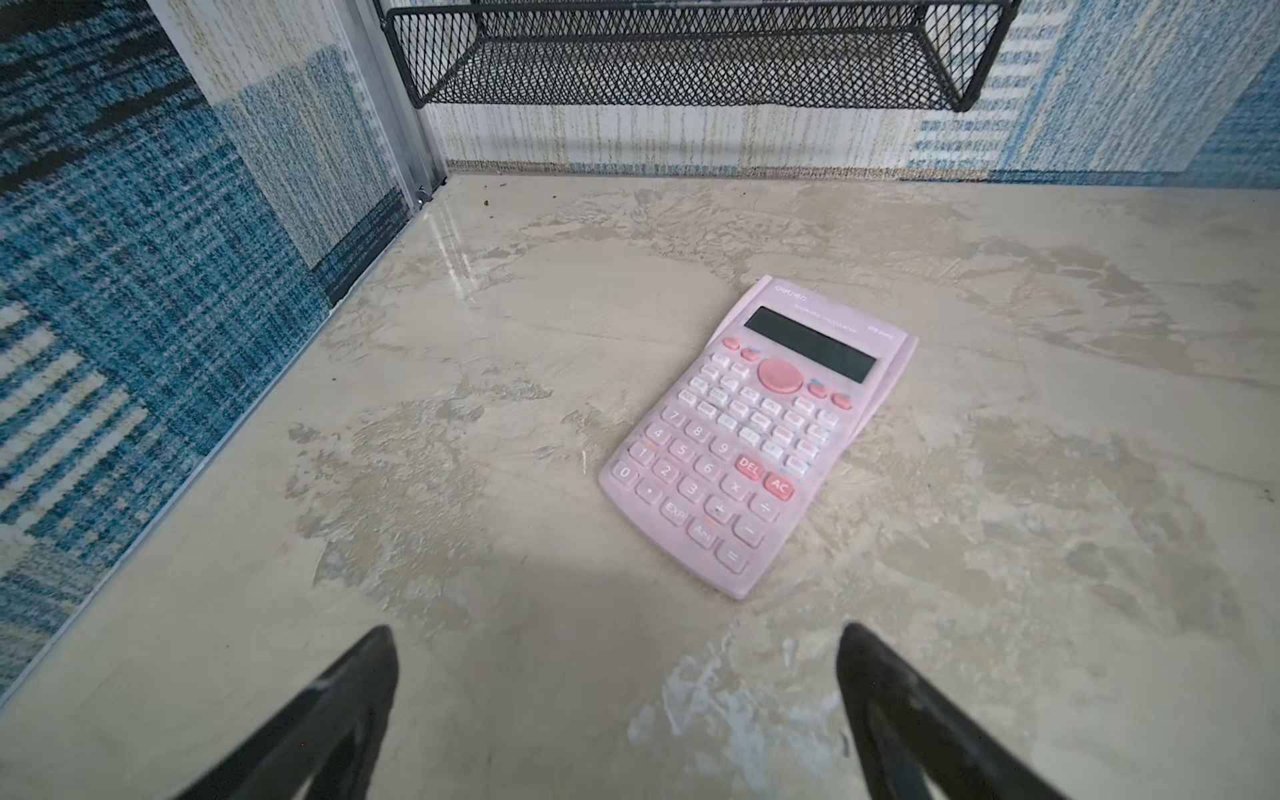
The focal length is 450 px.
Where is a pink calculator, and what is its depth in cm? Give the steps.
Pixel: (722, 465)
Edge pixels: (684, 372), (829, 472)
Size in the image = sqrt((829 - 684)^2 + (472 - 372)^2) = 176 px
Actual size: about 7.5 cm
Depth = focal length * actual size / size in the image = 450 * 7.5 / 176 = 19.2 cm
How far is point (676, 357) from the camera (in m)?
0.240
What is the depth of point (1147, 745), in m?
0.132
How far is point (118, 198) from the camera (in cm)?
23.4
